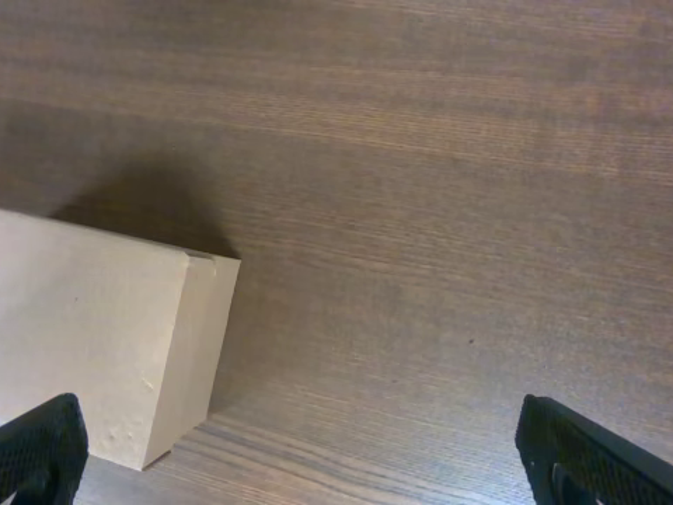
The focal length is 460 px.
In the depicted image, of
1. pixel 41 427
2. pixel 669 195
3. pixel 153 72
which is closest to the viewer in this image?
pixel 41 427

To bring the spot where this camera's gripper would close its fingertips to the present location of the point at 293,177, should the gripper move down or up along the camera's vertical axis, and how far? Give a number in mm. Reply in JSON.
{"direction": "up", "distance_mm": 96}

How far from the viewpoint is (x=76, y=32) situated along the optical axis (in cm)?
40.8

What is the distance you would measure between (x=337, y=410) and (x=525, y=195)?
0.218 metres

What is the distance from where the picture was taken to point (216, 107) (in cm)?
38.6

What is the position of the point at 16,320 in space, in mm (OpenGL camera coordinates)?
(-211, -45, -284)

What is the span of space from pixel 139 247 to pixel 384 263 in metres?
0.181

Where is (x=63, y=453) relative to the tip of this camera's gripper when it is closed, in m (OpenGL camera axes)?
(-0.046, -0.004, 0.011)

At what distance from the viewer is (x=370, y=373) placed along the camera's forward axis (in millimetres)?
354

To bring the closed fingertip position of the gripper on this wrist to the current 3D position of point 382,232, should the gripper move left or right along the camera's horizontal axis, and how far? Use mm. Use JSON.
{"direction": "right", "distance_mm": 42}

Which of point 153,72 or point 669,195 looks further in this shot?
point 153,72

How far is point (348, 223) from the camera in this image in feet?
1.200

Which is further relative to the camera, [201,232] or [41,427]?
[201,232]

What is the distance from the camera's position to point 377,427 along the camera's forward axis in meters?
0.351

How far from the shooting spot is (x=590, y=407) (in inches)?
13.23

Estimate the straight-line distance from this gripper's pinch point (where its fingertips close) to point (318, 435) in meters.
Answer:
0.282

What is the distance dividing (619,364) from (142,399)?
12.83 inches

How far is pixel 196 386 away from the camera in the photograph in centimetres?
32.7

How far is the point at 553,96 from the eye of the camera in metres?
0.355

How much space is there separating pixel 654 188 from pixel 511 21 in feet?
0.541

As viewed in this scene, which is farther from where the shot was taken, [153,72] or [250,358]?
[153,72]

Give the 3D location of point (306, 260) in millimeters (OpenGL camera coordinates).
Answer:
(-25, -6, -367)

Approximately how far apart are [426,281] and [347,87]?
0.170 m

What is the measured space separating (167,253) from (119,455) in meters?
0.127

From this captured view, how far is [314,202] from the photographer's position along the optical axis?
1.215ft

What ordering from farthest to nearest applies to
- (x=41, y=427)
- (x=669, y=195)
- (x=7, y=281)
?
(x=669, y=195) > (x=7, y=281) > (x=41, y=427)

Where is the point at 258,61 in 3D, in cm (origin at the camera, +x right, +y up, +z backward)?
(-6.7, 16.5, -38.6)
